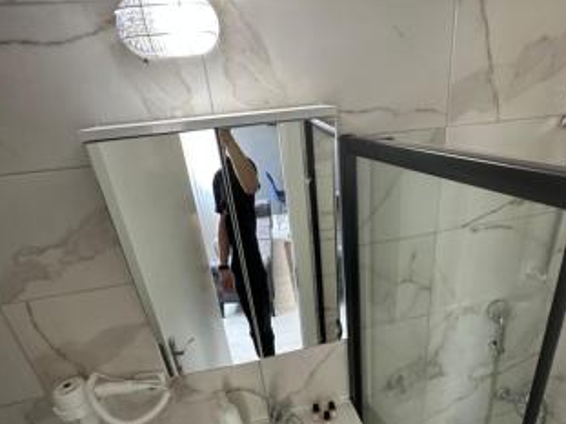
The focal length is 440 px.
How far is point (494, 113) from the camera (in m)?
1.074
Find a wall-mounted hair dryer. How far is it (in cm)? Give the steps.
Pixel: (93, 395)
Endpoints: (53, 406), (170, 393)
Size in pixels = √((170 - 53)² + (406 - 393)²) = 118 px
Real size ≈ 26.8 cm
Depth = focal length · real size / size in pixels = 440 · 26.8 / 118 = 99.9 cm
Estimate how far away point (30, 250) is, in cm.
91.3
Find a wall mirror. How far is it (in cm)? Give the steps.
Pixel: (228, 230)
Endpoints: (177, 121), (284, 352)
Size in pixels = √((284 - 177)² + (352 - 121)²) = 255 px
Real size ≈ 59.2 cm
Depth = focal length · real size / size in pixels = 440 · 59.2 / 255 = 102.1 cm
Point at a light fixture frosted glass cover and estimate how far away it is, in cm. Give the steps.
Pixel: (168, 24)
Endpoints: (117, 22), (219, 28)
Size in pixels = √((219 - 117)² + (28 - 22)²) = 102 px
Real size ≈ 18.5 cm
Depth = focal length · real size / size in pixels = 440 · 18.5 / 102 = 79.8 cm
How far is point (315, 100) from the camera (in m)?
0.962
